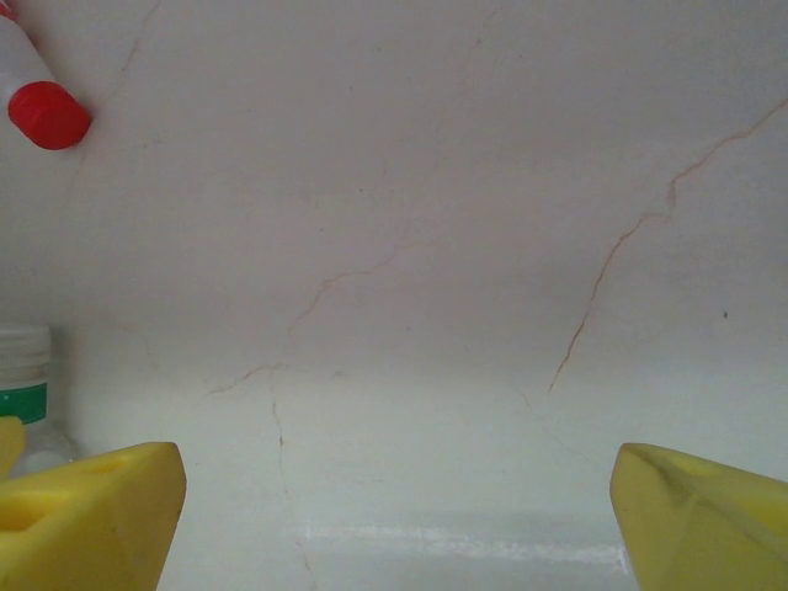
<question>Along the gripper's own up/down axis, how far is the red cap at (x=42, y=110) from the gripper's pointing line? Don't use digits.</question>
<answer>Five centimetres up</answer>
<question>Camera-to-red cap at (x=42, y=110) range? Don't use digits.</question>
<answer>Twenty-four centimetres</answer>
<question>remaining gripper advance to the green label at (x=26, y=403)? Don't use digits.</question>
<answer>Thirteen centimetres</answer>
